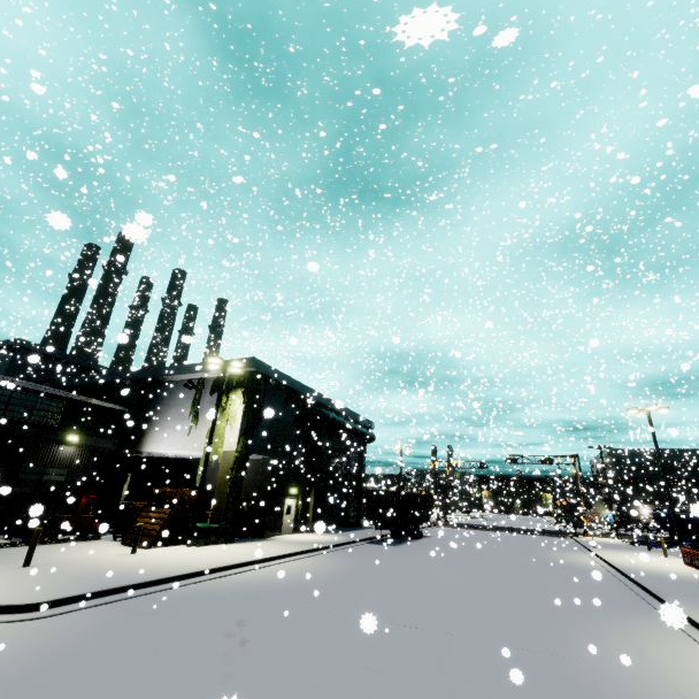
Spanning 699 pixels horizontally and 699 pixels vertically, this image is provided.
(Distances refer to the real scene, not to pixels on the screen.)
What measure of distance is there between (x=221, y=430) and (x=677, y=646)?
71.3 ft

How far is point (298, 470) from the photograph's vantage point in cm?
2881

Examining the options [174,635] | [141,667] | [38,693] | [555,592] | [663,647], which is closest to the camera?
[38,693]

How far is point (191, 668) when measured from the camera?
685 centimetres

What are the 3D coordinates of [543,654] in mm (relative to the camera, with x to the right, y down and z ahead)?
(4388, 6939, 8357)

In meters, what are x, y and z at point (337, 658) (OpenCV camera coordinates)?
(-0.24, 6.34, 7.61)

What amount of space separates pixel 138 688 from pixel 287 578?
8.99 meters

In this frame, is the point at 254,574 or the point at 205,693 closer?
the point at 205,693

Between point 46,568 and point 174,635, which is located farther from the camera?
point 46,568

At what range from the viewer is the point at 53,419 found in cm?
2212

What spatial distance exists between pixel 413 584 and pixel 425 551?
10.9m

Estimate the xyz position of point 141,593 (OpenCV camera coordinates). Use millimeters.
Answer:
(-6178, 7316, 11131)

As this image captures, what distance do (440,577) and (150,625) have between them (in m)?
11.9

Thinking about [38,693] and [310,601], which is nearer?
[38,693]

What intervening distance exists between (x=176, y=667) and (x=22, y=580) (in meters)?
7.80

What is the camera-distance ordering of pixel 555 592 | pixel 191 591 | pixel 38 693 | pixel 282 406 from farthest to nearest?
pixel 282 406, pixel 555 592, pixel 191 591, pixel 38 693

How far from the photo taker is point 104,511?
24.6 m

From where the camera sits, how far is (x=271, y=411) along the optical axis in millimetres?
4448

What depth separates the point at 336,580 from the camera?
1462 cm

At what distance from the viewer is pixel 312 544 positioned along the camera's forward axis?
22.4 meters

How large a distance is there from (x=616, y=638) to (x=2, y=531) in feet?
88.3

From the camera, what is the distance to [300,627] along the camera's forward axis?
926 centimetres

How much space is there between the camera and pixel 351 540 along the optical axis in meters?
25.1
